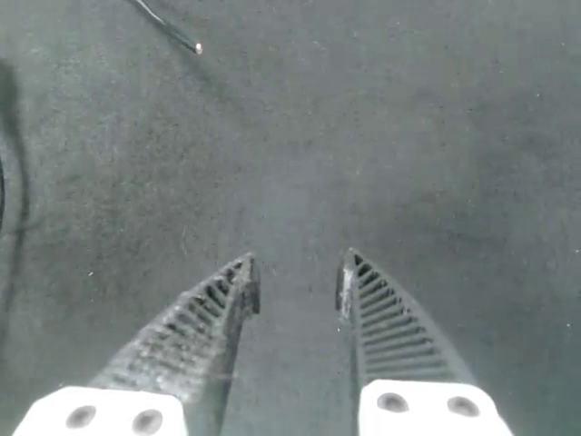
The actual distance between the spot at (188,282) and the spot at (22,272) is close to 3.3 inches.
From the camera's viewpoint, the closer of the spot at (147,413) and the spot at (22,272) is the spot at (147,413).
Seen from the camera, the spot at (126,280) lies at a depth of 8.3 inches.
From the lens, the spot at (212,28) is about 9.4 inches away.
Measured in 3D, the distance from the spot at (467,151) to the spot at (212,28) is 6.3 inches.
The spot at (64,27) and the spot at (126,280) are 5.9 inches apart.
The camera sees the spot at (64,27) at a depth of 9.4 inches.
